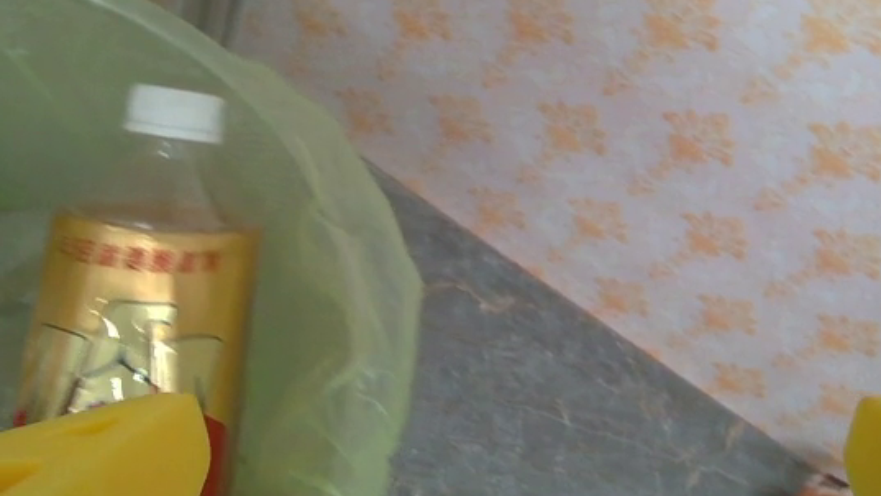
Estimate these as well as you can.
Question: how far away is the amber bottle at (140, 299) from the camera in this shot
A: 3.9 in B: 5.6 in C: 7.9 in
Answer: C

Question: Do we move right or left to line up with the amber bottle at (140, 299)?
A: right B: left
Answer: B

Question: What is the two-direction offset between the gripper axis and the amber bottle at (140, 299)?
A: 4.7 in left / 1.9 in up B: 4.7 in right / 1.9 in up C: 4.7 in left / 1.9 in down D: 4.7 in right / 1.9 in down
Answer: C

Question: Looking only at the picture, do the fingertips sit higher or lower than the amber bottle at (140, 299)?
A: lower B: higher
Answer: A

